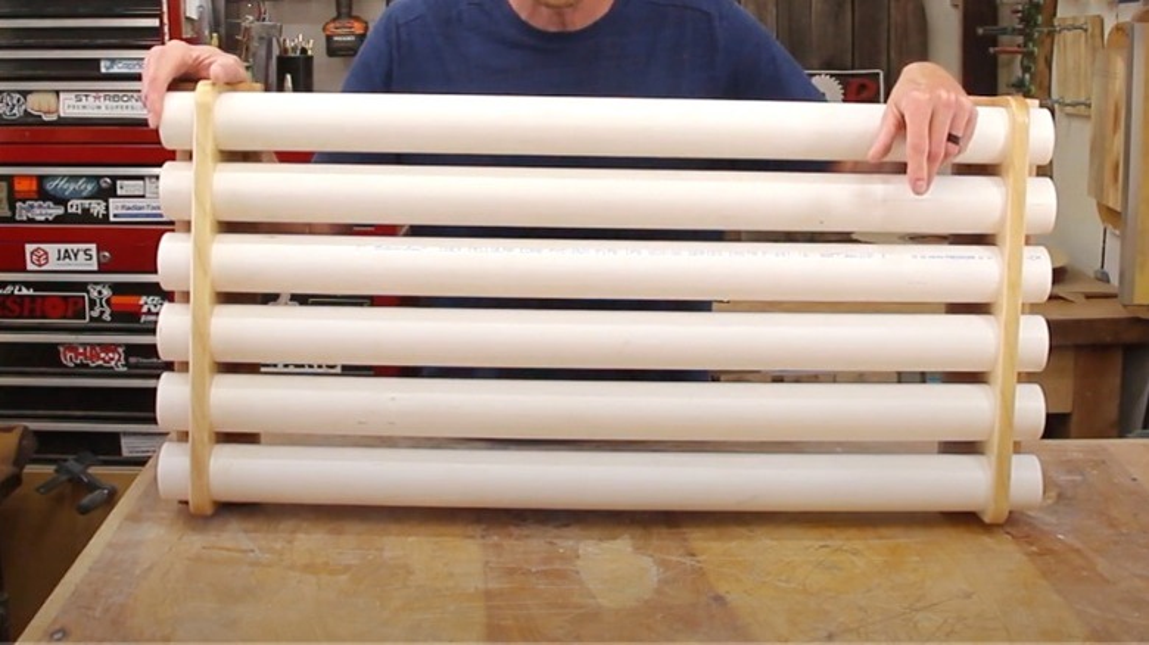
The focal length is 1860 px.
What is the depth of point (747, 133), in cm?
174.8
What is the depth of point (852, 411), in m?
1.78
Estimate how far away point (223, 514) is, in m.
1.81
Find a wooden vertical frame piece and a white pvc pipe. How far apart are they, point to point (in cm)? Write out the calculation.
Wooden vertical frame piece: pixel (202, 299), depth ≈ 175.1 cm
White pvc pipe: pixel (601, 199), depth ≈ 174.4 cm
Difference in the image plane ≈ 38.8 cm
Depth difference = 175.1 - 174.4 = 0.7 cm
Distance = sqrt(difference in the image plane^2 + depth difference^2) = sqrt(38.8^2 + 0.7^2) = 38.8 cm
